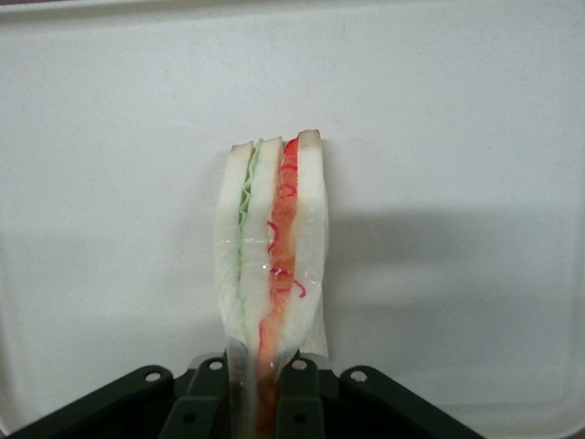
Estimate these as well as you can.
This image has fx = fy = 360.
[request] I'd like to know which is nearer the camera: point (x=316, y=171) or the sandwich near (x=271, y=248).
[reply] The sandwich near (x=271, y=248).
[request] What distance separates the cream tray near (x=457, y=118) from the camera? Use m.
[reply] Approx. 0.194 m.
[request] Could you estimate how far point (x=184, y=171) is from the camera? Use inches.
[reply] Approx. 8.1 in.
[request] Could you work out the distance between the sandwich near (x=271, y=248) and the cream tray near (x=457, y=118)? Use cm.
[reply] Approx. 13.0 cm.
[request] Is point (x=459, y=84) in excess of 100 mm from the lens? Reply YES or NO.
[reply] YES.
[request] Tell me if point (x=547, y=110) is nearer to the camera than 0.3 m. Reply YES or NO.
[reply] YES.
